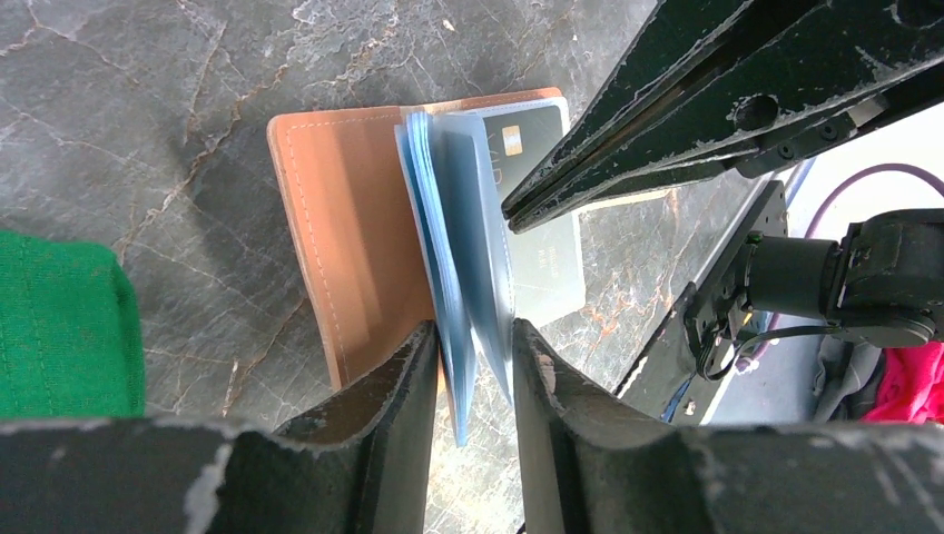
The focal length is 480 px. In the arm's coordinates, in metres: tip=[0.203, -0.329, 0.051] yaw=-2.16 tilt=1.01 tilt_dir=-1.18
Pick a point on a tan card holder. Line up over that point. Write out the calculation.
Tan card holder: at (332, 147)
Spot straight below the gripper: (473, 328)
Offset right in the picture ≈ -0.043 m
Offset up in the picture ≈ 0.052 m
Picture right, in the arm's axes = (cos(yaw), sin(yaw)) = (cos(-2.16), sin(-2.16)) = (-0.556, -0.831)
Picture up, in the arm's axes = (-sin(yaw), cos(yaw)) = (0.831, -0.556)
Move = offset right × picture right + offset up × picture up = -0.043 × (-0.556, -0.831) + 0.052 × (0.831, -0.556) = (0.067, 0.007) m
Target = tip + move = (0.203, -0.329) + (0.067, 0.007) = (0.270, -0.322) m
Distance to move = √(0.067² + 0.007²) = 0.067 m
Lined up before the move (within 0.02 m)? 0.067 ≥ 0.02, so no
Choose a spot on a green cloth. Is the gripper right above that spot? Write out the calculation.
Green cloth: at (70, 325)
Spot straight below the gripper: (473, 328)
Offset right in the picture ≈ -0.094 m
Offset up in the picture ≈ 0.012 m
Picture right, in the arm's axes = (cos(yaw), sin(yaw)) = (cos(-2.16), sin(-2.16)) = (-0.556, -0.831)
Picture up, in the arm's axes = (-sin(yaw), cos(yaw)) = (0.831, -0.556)
Move = offset right × picture right + offset up × picture up = -0.094 × (-0.556, -0.831) + 0.012 × (0.831, -0.556) = (0.062, 0.071) m
Target = tip + move = (0.203, -0.329) + (0.062, 0.071) = (0.265, -0.258) m
Distance to move = √(0.062² + 0.071²) = 0.094 m
Lined up (within 0.02 m)? 0.094 ≥ 0.02, so no
